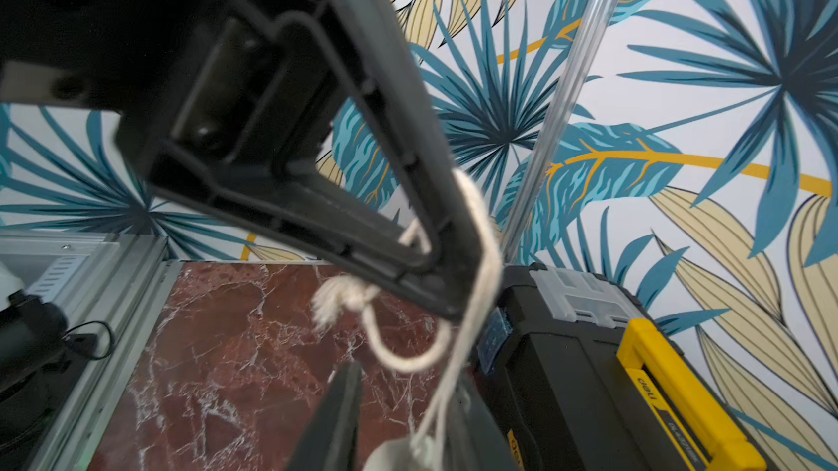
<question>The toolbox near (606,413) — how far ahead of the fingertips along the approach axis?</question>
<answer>Roughly 119 millimeters.</answer>
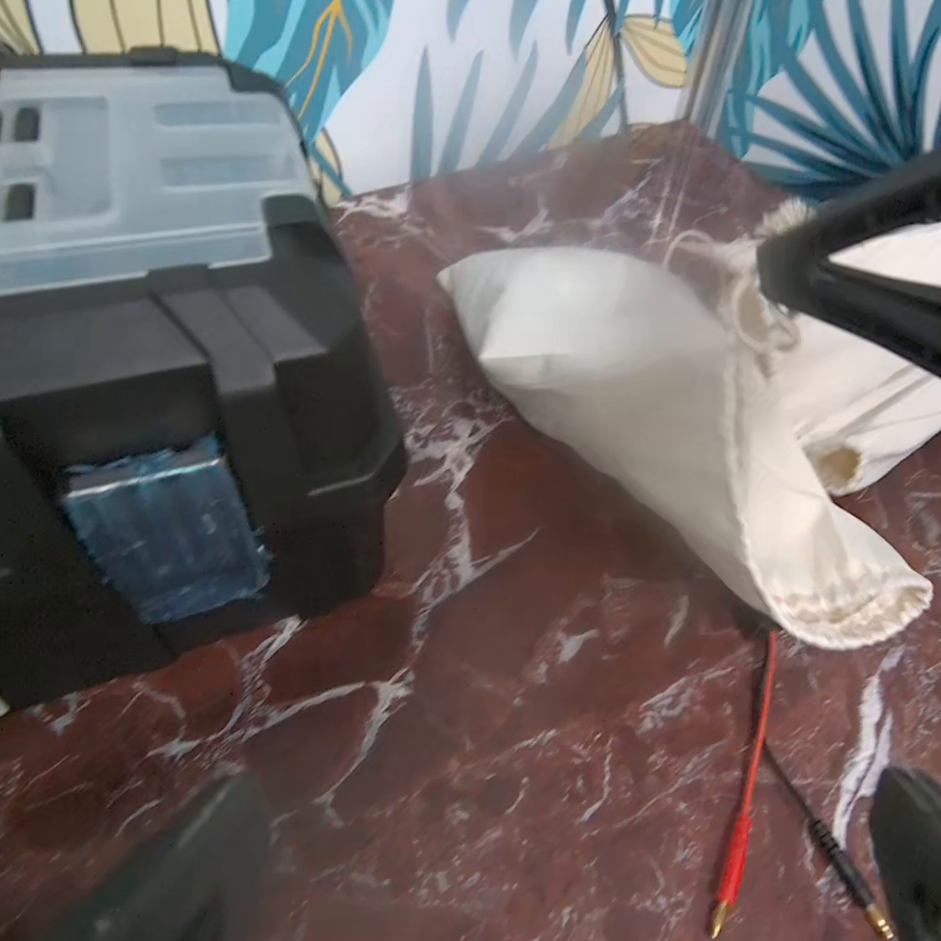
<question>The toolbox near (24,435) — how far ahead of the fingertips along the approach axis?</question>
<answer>Roughly 103 millimeters.</answer>
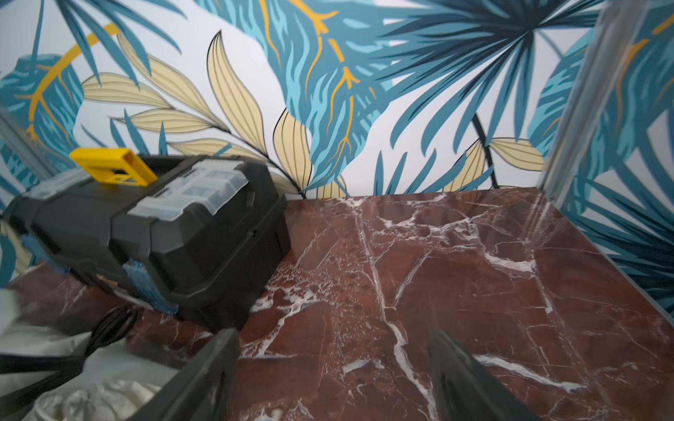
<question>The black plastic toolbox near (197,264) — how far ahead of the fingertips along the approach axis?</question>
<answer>Roughly 144 millimeters.</answer>
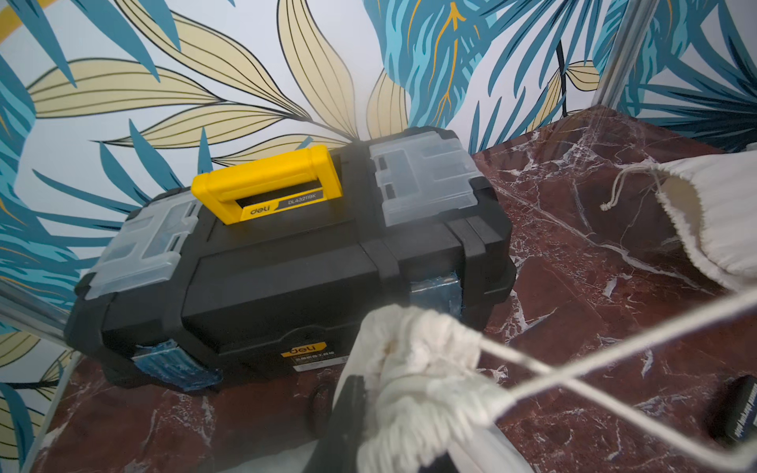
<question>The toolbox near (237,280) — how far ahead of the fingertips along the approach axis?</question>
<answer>Roughly 121 millimeters.</answer>
